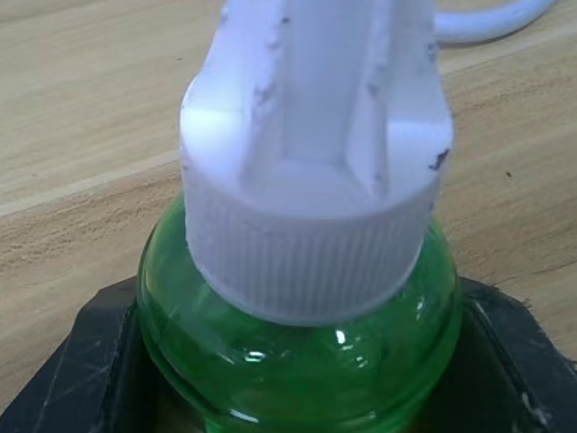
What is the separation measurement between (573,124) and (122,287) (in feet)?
0.353

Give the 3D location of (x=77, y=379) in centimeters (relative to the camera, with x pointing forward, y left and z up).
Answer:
(6.2, 2.4, -1.8)

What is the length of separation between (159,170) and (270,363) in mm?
69

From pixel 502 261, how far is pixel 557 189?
0.077 ft

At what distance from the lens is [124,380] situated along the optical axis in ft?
0.210

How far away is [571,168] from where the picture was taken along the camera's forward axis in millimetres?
126

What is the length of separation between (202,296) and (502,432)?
37 millimetres

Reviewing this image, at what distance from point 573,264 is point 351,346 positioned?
0.065 m

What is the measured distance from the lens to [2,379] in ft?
0.306

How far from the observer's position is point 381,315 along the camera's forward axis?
66 millimetres

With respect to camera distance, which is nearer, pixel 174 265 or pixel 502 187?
pixel 174 265

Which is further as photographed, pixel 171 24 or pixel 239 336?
pixel 171 24

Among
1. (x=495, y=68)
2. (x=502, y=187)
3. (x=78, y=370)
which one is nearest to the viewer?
(x=78, y=370)

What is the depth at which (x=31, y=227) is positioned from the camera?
114 millimetres

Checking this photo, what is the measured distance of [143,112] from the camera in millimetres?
134

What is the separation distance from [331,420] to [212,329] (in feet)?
0.057

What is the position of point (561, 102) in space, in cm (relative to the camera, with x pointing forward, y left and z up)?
(14.0, -6.2, 2.6)

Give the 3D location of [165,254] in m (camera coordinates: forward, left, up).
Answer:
(0.070, 0.015, -0.005)

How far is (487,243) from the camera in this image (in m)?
0.114

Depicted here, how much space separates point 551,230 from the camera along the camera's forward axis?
0.116 m

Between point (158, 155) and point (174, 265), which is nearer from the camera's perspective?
point (174, 265)

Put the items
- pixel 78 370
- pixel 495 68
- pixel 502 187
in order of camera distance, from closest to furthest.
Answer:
pixel 78 370 < pixel 502 187 < pixel 495 68

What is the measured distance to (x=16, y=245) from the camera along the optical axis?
0.111m
